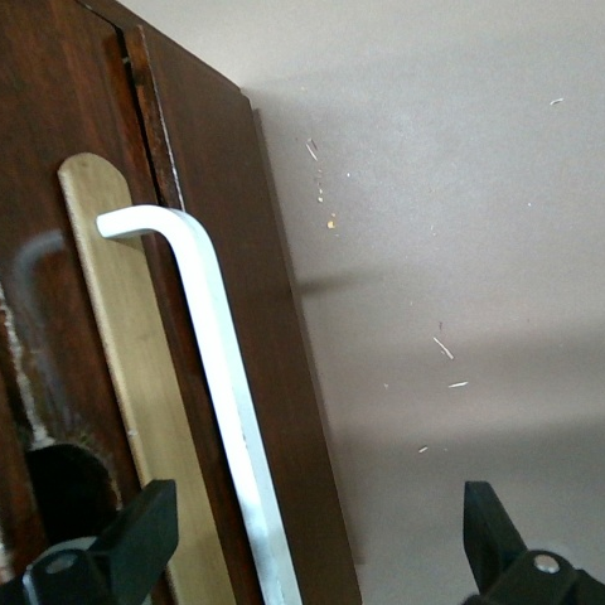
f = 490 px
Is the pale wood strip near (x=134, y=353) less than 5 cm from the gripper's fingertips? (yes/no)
No.
